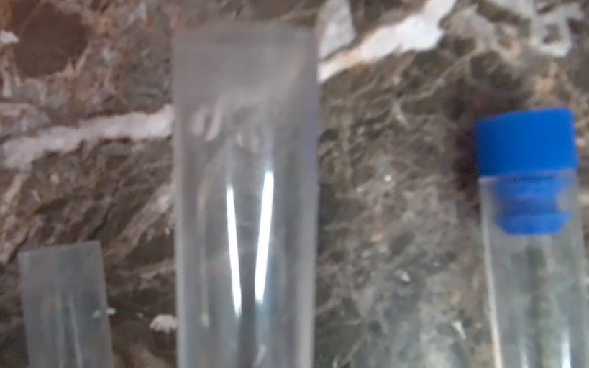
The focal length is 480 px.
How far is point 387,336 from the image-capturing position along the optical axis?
0.099 meters

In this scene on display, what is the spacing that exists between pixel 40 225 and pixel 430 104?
3.26 inches

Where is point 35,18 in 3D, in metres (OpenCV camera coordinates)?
(-0.054, -0.033, 0.095)

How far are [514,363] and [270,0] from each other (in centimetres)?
8.3

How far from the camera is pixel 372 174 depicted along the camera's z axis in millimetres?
100

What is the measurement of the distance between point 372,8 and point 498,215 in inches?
1.76

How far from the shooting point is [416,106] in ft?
0.333

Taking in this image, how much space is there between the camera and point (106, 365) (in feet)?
0.310

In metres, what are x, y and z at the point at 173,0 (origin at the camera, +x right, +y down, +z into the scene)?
(-0.025, -0.036, 0.098)

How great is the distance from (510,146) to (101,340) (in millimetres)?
85

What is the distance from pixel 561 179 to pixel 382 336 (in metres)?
0.042

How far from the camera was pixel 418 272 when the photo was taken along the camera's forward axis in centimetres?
10.0

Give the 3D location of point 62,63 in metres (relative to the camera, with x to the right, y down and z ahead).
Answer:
(-0.049, -0.024, 0.096)

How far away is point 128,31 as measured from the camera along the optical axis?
9.7 cm

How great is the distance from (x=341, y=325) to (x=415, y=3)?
6.3 cm

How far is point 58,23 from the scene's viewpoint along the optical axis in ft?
0.314

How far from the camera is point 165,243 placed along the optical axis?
3.80 inches

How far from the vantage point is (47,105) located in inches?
3.75
